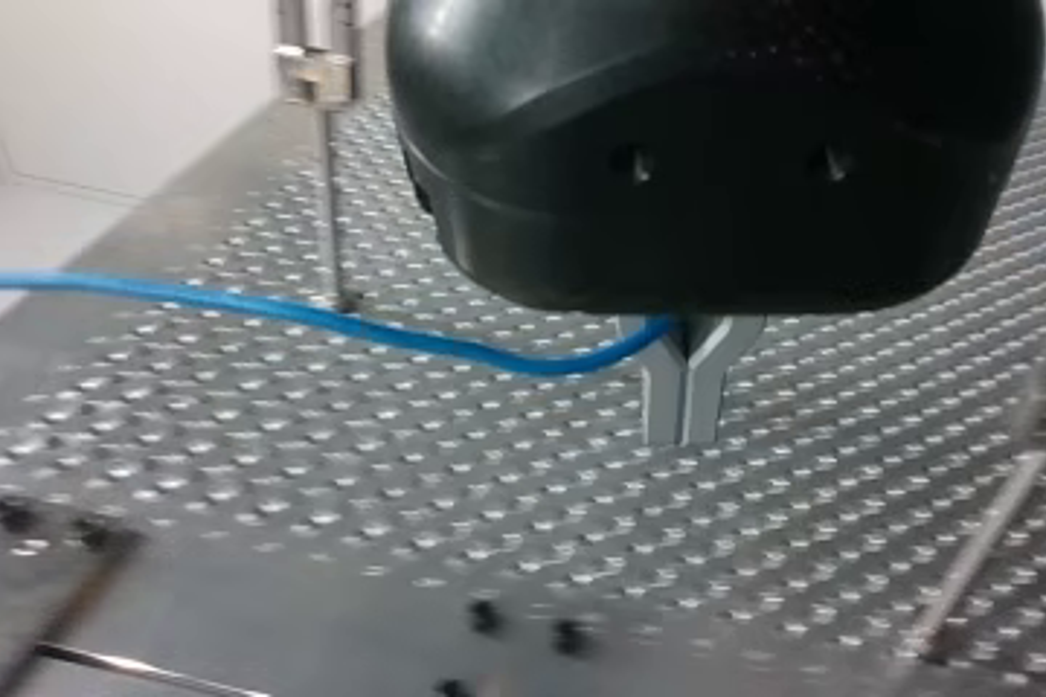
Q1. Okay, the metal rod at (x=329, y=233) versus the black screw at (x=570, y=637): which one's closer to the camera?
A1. The black screw

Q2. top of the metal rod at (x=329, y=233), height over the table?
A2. Around 0.097 meters

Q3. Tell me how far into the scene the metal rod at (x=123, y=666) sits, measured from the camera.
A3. Around 0.279 meters

